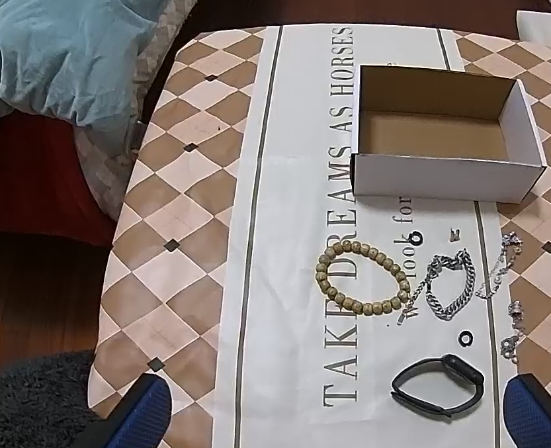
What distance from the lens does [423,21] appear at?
1.171 metres

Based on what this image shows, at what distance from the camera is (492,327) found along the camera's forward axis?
313 mm

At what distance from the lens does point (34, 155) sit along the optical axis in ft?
1.791

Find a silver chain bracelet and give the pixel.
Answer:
(451, 287)

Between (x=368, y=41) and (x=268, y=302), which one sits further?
(x=368, y=41)

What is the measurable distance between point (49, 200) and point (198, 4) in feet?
3.565

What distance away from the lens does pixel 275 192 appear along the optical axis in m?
0.409

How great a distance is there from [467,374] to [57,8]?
62.8 centimetres

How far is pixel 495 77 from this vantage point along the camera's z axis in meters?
0.359

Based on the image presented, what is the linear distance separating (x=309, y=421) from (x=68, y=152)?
0.484 m

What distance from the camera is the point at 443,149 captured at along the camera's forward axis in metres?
0.402

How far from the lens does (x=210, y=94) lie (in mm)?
491

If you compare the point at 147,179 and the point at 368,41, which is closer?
the point at 147,179

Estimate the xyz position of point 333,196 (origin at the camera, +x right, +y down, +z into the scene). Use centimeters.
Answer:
(5.6, -2.8, 39.7)

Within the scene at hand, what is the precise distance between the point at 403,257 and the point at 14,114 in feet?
1.782

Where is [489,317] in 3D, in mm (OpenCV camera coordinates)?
(189, 82, 317)

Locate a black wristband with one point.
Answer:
(438,386)

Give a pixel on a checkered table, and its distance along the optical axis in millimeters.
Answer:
(200,206), 415 millimeters

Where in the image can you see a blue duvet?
(1, 28)

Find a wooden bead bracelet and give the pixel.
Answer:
[364,277]

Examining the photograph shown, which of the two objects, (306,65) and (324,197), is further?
(306,65)

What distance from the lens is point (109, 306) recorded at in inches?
14.93
